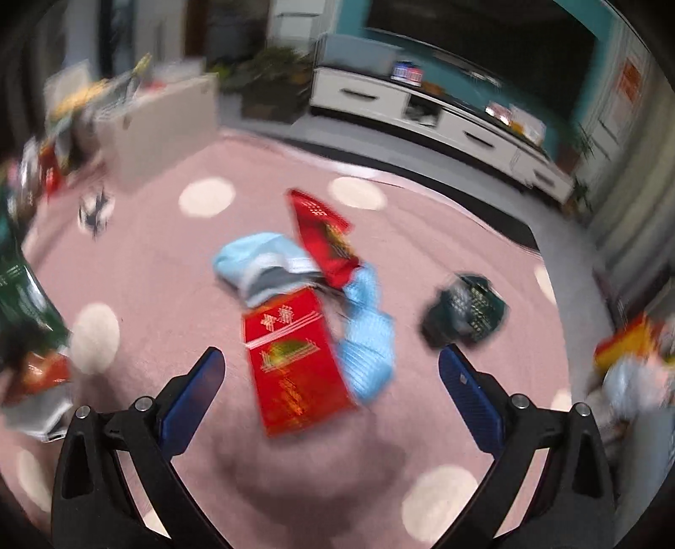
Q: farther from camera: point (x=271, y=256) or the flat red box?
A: point (x=271, y=256)
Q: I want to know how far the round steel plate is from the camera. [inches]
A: no round steel plate in view
